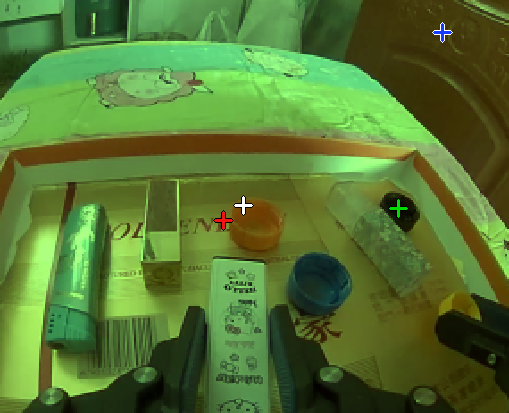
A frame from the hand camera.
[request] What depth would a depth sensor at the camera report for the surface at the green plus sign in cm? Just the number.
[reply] 20.4
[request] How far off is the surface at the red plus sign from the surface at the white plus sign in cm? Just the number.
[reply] 1.4
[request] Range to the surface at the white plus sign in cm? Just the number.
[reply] 17.3
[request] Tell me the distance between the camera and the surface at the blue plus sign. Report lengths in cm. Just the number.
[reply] 54.2
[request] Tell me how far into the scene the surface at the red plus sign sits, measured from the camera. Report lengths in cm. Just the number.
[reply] 17.7
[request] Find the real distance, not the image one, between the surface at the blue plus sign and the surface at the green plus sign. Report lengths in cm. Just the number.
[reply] 62.8
